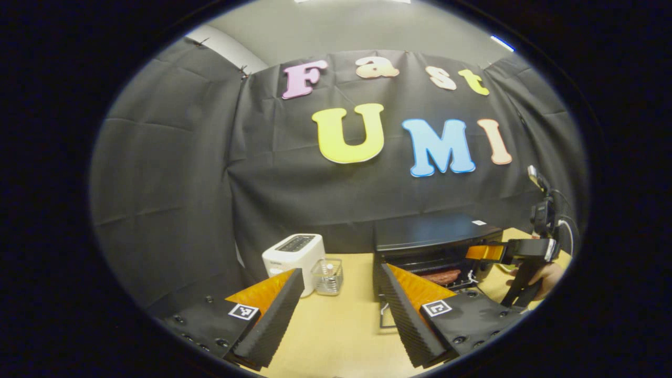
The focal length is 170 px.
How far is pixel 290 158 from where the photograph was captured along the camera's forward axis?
2.523 ft

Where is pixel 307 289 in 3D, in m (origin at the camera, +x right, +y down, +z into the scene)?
(-0.087, 0.327, 0.416)

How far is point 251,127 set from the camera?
2.656 feet

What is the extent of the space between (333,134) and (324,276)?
0.66 m

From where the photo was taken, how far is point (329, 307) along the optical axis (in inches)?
14.29

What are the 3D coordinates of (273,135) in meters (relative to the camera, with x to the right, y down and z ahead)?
(-0.328, -0.340, 0.787)

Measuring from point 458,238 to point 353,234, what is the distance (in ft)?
1.62

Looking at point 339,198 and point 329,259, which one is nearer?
point 329,259

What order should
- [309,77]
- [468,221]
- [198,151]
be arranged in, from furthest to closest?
[309,77] → [198,151] → [468,221]

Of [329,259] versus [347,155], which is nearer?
[329,259]

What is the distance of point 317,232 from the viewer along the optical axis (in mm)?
761

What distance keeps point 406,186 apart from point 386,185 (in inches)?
3.61

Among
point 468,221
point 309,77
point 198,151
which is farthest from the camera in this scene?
point 309,77

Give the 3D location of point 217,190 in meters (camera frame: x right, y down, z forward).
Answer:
(-0.592, -0.009, 0.680)

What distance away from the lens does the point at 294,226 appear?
77.5cm

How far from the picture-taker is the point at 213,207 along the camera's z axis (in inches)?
25.49

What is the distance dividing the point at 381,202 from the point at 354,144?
0.33m

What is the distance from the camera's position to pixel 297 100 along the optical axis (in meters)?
0.78

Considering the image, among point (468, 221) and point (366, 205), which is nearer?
point (468, 221)

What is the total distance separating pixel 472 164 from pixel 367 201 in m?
0.60

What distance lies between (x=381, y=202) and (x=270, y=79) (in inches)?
44.95

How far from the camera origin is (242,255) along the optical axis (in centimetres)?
82.2

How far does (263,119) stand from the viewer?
80.3 cm
